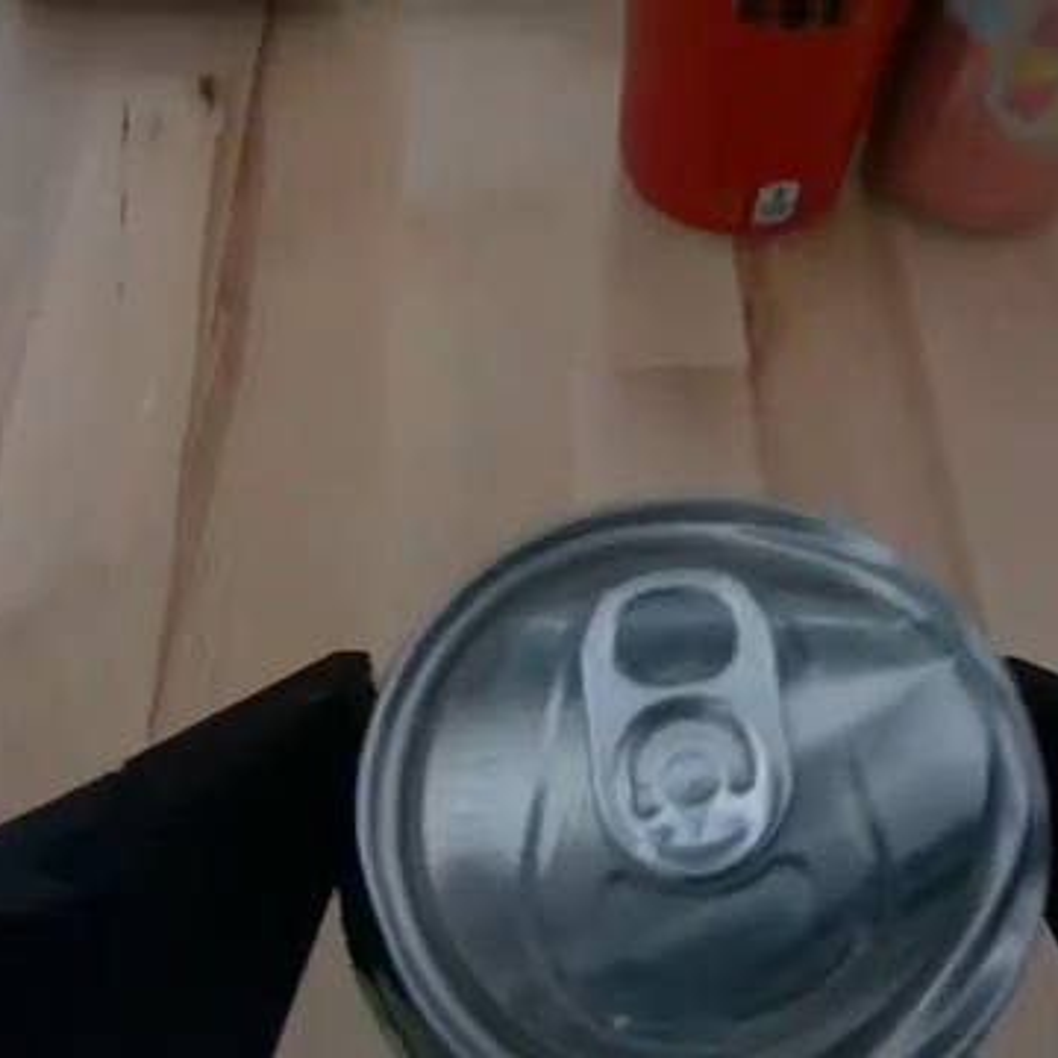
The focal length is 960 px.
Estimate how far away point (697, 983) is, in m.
0.072
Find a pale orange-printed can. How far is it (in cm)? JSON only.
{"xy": [1024, 74], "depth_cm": 21.7}
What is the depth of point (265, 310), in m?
0.247
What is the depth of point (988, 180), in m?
0.245
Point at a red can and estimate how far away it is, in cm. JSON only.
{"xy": [750, 72], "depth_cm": 21.2}
